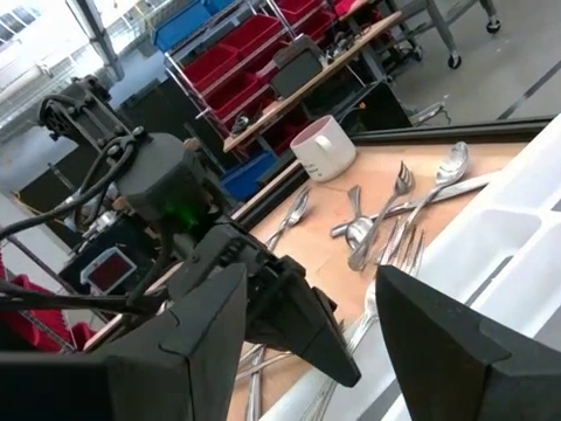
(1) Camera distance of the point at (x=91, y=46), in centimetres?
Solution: 416
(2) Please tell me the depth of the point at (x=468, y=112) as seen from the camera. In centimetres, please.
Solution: 285
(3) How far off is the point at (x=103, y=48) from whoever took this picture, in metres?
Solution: 4.20
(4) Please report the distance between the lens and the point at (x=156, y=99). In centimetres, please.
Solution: 424
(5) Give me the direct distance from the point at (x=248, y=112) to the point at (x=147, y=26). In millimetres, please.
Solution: 1684
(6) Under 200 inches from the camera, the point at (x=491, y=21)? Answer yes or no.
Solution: Yes.
